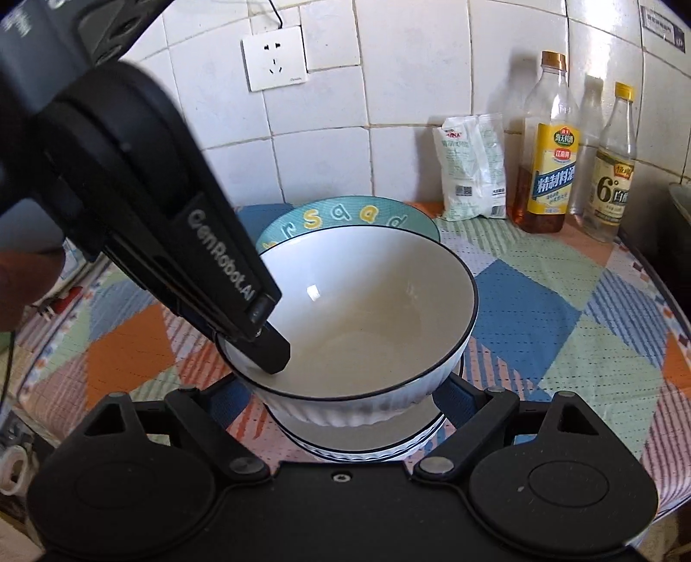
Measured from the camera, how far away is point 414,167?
0.444 m

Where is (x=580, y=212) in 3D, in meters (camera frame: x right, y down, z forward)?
(0.405, -0.150, 0.420)

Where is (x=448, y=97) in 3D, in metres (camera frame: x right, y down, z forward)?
(0.148, -0.280, 0.362)

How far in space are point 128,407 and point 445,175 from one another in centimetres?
43.8

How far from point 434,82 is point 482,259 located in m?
0.251

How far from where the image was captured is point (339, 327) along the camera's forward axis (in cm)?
15.8

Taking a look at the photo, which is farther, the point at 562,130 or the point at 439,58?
the point at 439,58

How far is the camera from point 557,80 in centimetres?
26.3

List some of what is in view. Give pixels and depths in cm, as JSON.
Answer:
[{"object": "white bag", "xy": [473, 169], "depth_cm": 37.5}]

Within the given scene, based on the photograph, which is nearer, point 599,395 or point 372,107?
point 599,395

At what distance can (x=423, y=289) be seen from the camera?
143mm

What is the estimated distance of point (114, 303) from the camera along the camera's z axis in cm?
38.0

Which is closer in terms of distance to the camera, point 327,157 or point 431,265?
point 431,265

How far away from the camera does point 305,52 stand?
347mm

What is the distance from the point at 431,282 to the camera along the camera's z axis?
14.0cm

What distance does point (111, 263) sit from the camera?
0.466 metres

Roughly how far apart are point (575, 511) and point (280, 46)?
509 mm

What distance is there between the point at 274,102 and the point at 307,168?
12.0 cm
